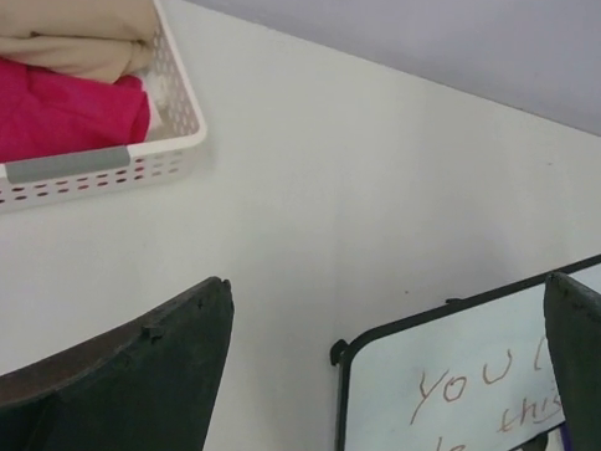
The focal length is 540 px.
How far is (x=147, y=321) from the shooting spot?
4.53 inches

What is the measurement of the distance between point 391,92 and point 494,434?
0.41 meters

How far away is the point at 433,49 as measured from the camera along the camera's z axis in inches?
25.82

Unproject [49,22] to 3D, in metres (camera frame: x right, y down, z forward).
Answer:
(-0.187, -0.153, 0.441)

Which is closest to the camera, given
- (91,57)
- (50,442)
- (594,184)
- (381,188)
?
(50,442)

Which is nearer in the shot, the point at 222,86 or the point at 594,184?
the point at 222,86

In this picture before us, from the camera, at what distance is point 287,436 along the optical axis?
454 mm

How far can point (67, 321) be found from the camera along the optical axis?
1.492ft

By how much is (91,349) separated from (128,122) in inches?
15.78

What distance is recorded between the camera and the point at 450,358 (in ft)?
1.14

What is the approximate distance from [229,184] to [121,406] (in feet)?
1.50

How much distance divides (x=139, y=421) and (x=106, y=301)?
39.1 centimetres

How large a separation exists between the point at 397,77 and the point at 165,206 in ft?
1.10

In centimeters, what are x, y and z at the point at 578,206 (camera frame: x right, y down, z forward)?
(36.5, -2.4, 65.7)

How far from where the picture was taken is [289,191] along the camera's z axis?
557mm

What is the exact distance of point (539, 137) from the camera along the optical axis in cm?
69.4

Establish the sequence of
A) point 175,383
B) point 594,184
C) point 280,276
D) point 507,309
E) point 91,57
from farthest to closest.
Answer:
1. point 594,184
2. point 280,276
3. point 91,57
4. point 507,309
5. point 175,383

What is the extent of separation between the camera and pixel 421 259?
0.56 meters

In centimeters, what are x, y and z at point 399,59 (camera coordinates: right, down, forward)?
(12.7, -21.4, 67.6)

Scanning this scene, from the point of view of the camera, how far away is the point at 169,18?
0.62 metres

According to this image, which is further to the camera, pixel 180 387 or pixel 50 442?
pixel 180 387

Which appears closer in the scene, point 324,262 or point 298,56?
point 324,262
